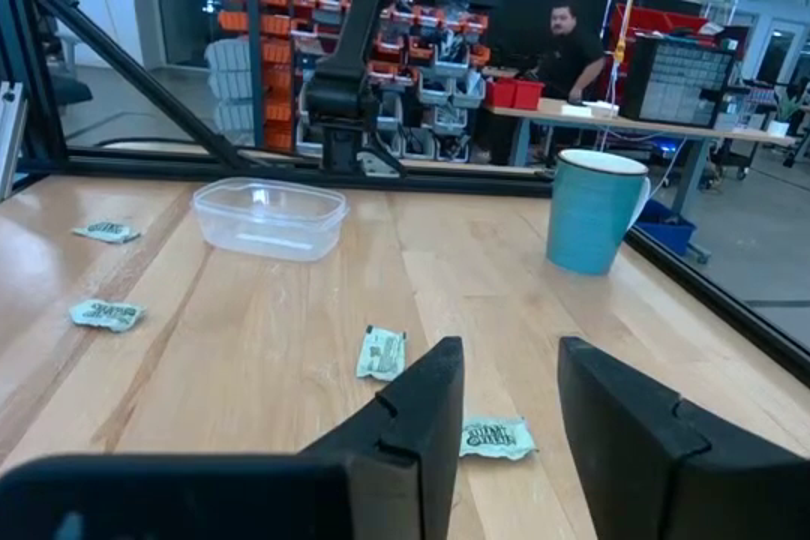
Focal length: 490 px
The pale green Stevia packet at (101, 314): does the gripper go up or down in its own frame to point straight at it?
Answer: down
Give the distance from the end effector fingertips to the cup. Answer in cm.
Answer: 41.2
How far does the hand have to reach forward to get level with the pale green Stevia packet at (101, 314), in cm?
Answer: 22.6
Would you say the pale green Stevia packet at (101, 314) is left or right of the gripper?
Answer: left
